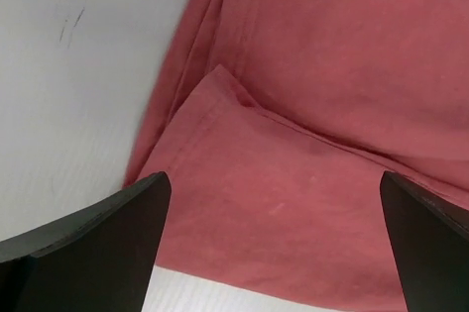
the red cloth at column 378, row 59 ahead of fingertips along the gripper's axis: 4 inches
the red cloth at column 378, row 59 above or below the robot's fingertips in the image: above
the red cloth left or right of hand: right
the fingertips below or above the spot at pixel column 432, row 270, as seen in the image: above
